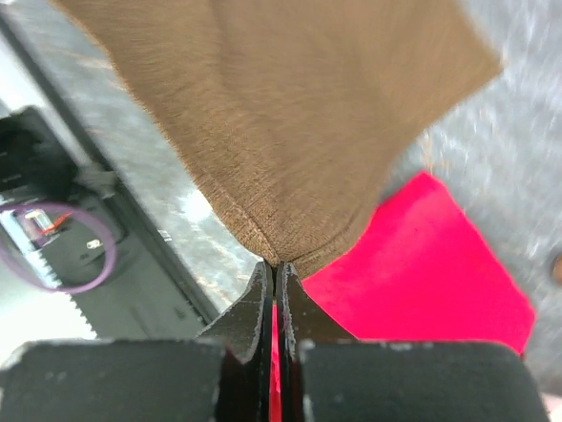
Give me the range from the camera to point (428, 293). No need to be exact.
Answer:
The depth is 40 cm.
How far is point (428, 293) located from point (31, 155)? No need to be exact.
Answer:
42 cm
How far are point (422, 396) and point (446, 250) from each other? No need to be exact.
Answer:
The distance is about 40 cm.
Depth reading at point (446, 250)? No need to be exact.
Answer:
The depth is 40 cm.
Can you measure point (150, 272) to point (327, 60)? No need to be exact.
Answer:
The distance is about 31 cm.
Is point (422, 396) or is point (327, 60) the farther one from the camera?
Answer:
Point (327, 60) is more distant.
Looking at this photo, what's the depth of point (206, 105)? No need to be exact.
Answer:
Somewhere near 25 cm.
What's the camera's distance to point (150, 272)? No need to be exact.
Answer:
Close to 44 cm.
